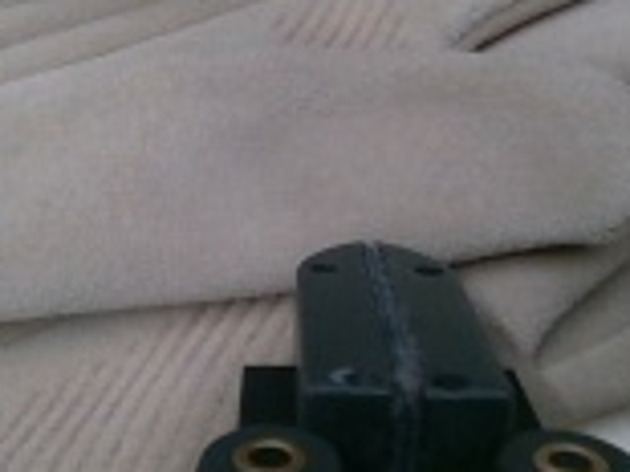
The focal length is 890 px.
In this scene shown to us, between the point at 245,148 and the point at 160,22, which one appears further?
the point at 160,22

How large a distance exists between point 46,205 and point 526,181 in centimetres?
5.8

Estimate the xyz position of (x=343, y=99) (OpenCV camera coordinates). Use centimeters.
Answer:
(0.3, -1.7, 11.2)

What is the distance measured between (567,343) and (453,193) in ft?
0.074

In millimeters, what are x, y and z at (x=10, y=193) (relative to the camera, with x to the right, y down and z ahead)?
(-38, -5, 109)

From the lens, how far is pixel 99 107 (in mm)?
115

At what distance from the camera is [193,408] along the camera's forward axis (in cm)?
9.9

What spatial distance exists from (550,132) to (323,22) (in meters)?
0.041

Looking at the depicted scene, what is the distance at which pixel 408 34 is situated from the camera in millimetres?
128

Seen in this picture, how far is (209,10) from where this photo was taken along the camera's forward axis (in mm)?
145

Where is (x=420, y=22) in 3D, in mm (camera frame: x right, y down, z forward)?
(15, -31, 128)

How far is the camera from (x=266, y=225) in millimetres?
105

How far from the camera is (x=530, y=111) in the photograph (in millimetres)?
109

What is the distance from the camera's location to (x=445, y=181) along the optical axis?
0.106 meters

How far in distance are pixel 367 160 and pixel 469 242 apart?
0.016m

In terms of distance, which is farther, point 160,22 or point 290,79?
point 160,22

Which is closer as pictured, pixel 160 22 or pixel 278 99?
pixel 278 99

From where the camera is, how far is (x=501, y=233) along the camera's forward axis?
104 millimetres

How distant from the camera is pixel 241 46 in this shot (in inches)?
5.00
